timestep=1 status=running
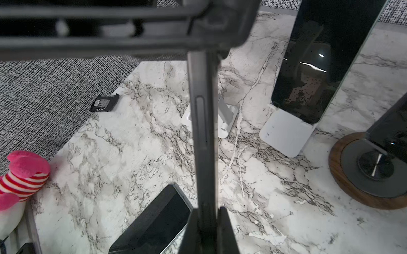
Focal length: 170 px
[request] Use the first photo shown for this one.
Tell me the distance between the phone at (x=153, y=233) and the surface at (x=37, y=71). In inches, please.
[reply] roughly 18.1 in
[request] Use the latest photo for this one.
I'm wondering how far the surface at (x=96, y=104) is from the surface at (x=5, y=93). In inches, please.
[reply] roughly 7.2 in
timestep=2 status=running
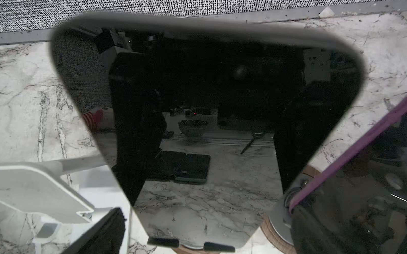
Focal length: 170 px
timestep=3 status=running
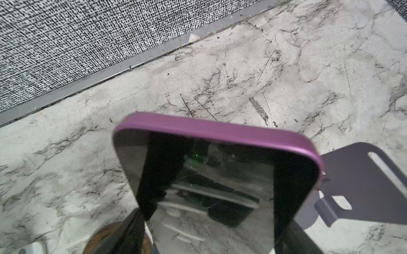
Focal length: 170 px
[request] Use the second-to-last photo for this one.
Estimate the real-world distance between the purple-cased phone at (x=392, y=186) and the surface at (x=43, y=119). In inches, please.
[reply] roughly 14.4 in
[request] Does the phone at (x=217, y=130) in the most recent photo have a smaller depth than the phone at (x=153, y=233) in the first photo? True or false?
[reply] true
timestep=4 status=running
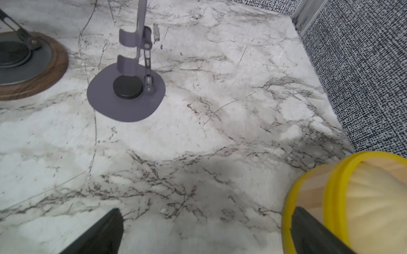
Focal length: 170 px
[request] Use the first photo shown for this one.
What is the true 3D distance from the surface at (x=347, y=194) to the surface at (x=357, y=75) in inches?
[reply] roughly 7.4 in
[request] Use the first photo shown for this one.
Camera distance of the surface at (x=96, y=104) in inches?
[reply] roughly 18.3 in
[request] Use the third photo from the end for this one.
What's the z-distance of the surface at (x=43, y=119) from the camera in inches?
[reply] roughly 9.7 in
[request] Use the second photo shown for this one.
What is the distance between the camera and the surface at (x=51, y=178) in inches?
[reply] roughly 4.2 in
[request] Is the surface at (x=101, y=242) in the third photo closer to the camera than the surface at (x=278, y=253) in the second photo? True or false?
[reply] false
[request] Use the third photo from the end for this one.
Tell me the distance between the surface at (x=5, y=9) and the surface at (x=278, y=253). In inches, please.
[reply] roughly 20.5 in
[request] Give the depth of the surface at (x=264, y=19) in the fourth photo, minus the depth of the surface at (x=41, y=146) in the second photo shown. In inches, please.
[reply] 4.9 in
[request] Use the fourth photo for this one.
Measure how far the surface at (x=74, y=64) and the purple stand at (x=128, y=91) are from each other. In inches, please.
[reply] roughly 3.0 in
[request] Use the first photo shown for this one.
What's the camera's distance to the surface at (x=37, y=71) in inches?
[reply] roughly 16.7 in
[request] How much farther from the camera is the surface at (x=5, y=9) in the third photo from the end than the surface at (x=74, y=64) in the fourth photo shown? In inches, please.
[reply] 2.8 in
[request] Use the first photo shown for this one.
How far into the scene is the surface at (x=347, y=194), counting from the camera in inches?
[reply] roughly 8.8 in
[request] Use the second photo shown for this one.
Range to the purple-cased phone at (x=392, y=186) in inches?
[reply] roughly 3.5 in
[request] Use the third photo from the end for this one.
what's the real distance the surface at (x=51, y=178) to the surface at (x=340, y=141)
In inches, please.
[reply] roughly 11.1 in
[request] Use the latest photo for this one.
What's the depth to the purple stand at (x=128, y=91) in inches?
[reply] roughly 7.8 in
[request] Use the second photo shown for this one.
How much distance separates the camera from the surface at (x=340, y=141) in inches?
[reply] roughly 8.2 in
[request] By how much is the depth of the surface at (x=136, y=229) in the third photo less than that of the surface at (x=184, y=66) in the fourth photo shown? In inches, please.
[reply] 6.2 in
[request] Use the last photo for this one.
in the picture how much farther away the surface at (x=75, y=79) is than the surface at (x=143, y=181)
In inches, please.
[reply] roughly 1.3 in
